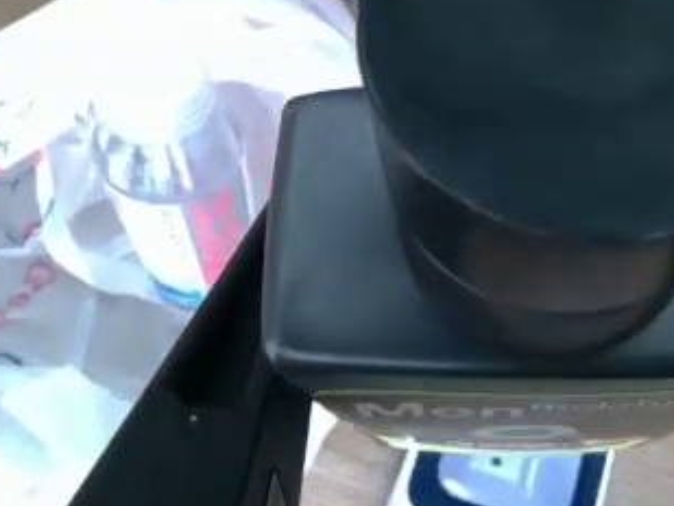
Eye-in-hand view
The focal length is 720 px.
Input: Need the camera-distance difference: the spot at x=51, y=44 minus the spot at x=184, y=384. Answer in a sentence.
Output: Subtracting the depth of the spot at x=184, y=384 from that of the spot at x=51, y=44 gives 0.28 metres.
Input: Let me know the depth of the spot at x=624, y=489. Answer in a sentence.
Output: The picture puts the spot at x=624, y=489 at a depth of 0.37 metres.
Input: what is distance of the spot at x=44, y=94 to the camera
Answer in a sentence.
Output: The spot at x=44, y=94 appears at a camera distance of 0.37 metres.
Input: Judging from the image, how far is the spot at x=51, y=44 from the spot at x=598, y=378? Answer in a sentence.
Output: The Euclidean distance from the spot at x=51, y=44 to the spot at x=598, y=378 measures 0.35 metres.
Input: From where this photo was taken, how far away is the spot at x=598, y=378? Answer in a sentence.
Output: From the lens, the spot at x=598, y=378 is about 0.07 metres away.
